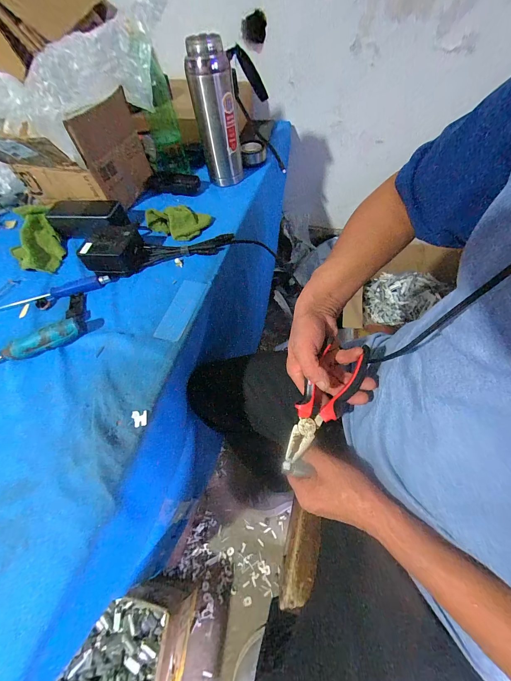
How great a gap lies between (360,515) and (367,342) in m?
0.246

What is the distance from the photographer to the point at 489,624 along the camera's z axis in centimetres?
21.1

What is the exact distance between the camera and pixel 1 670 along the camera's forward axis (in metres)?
0.232

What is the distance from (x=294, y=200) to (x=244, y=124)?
0.821 ft

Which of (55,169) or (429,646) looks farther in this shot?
(55,169)

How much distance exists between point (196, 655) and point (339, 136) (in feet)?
4.505

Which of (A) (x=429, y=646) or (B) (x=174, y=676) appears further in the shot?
(B) (x=174, y=676)

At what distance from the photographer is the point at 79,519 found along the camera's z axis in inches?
11.02

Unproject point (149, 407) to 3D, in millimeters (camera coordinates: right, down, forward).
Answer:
(-129, 81, 340)

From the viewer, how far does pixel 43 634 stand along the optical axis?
24.7cm

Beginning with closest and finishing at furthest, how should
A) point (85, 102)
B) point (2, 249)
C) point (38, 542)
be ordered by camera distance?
point (38, 542) → point (85, 102) → point (2, 249)

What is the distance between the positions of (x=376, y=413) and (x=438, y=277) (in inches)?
33.84

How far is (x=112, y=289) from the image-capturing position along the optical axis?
1.464 feet

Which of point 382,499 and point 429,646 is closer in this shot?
point 382,499

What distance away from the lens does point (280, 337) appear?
39.31 inches

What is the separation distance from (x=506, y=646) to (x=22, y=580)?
40.9 centimetres

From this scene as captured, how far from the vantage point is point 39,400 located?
35.7 centimetres

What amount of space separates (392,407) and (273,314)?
0.691m

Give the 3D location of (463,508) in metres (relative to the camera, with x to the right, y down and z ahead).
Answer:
(0.181, 0.144, 0.229)

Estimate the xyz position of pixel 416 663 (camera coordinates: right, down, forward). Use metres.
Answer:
(0.198, 0.392, 0.329)

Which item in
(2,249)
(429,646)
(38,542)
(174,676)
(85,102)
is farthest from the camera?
(174,676)

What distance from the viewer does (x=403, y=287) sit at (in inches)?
36.46

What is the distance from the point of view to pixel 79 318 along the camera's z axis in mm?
404
